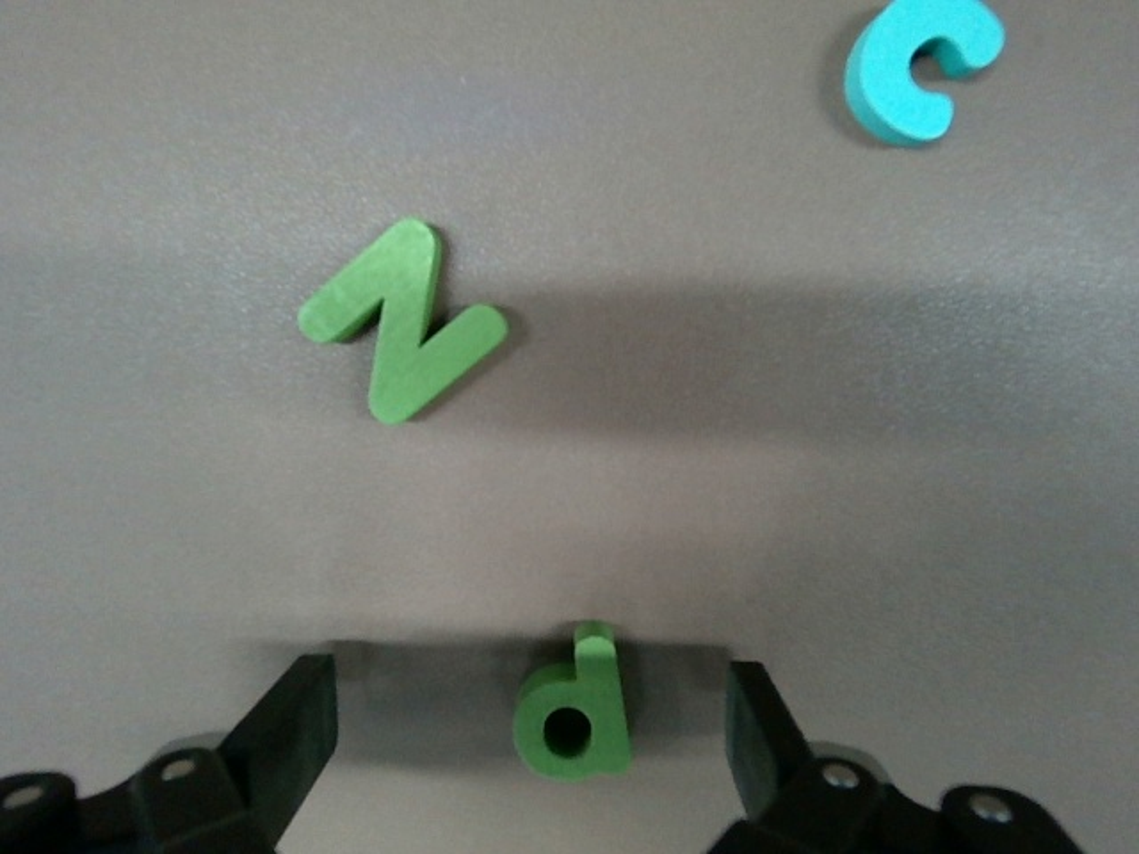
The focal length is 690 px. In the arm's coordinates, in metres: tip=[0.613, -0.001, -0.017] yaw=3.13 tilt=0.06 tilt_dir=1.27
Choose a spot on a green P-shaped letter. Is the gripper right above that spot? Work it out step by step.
Green P-shaped letter: at (572, 730)
Going straight down, the gripper lands at: (531, 695)
Error right in the picture ≈ 0.010 m
Error up in the picture ≈ -0.002 m
Picture right, in the arm's axes = (cos(yaw), sin(yaw)) = (cos(3.13), sin(3.13)) = (-1.000, 0.012)
Picture up, in the arm's axes = (-sin(yaw), cos(yaw)) = (-0.012, -1.000)
Move = error right × picture right + error up × picture up = 0.010 × (-1.000, 0.012) + (-0.002) × (-0.012, -1.000) = (-0.010, 0.002) m
New position = tip + move = (0.613, -0.001) + (-0.010, 0.002) = (0.603, 0.001) m
Length of the move = √((-0.010)² + 0.002²) = 0.010 m
Lined up (within 0.02 m)? 0.010 < 0.02, so yes
